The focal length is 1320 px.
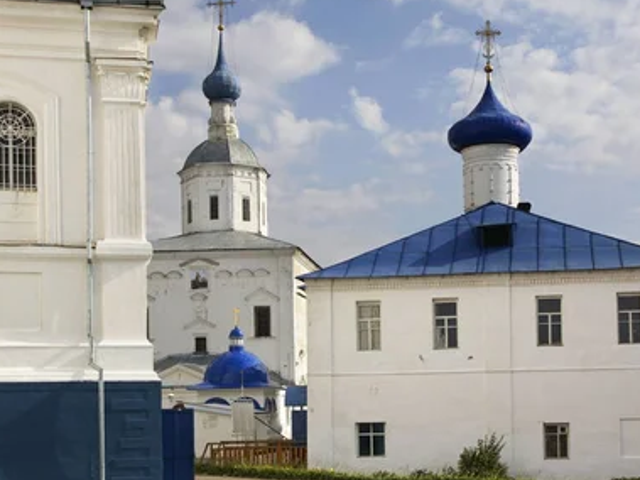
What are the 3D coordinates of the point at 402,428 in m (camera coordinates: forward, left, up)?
(29.60, -1.85, -4.21)

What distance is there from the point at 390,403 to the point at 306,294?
10.6 feet

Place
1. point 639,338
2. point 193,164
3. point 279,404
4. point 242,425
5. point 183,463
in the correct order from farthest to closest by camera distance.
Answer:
point 193,164, point 279,404, point 242,425, point 639,338, point 183,463

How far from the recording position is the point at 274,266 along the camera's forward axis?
188 feet

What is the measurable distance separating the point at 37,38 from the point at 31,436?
4.94 meters

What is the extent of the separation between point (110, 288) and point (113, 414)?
1.55 meters

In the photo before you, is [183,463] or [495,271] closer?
[183,463]

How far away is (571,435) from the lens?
2906 centimetres

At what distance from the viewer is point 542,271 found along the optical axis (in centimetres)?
2947

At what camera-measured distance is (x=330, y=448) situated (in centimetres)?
2978

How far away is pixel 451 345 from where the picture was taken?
29.7m

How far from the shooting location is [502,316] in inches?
1165

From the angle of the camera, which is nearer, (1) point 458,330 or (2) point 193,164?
(1) point 458,330

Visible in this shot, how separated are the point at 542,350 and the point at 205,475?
26.0 ft

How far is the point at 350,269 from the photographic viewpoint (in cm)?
3055

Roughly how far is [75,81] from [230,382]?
79.7 ft

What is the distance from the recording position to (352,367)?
30050mm

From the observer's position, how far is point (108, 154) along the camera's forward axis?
54.0ft

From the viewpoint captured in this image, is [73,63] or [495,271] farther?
[495,271]

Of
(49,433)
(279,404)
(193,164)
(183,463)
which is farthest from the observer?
(193,164)

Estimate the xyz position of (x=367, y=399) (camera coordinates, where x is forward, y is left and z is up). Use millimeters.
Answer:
(29929, -1070, -3607)

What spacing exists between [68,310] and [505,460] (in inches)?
599

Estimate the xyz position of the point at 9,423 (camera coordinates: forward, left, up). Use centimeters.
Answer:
(1593, 373, -220)
